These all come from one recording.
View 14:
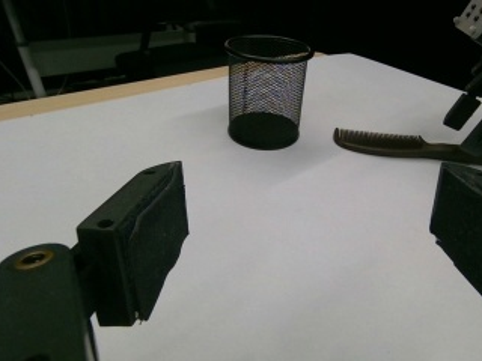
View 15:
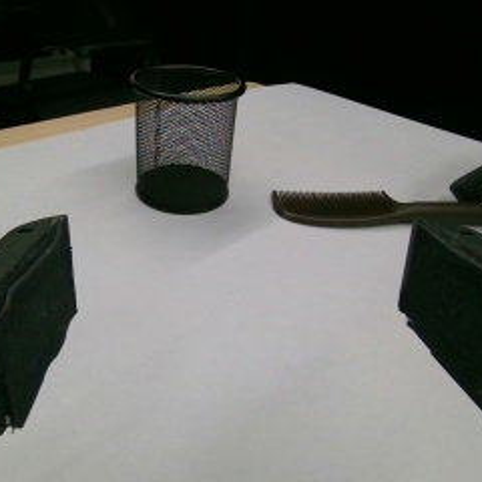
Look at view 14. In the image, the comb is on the right.
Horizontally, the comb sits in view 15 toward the right.
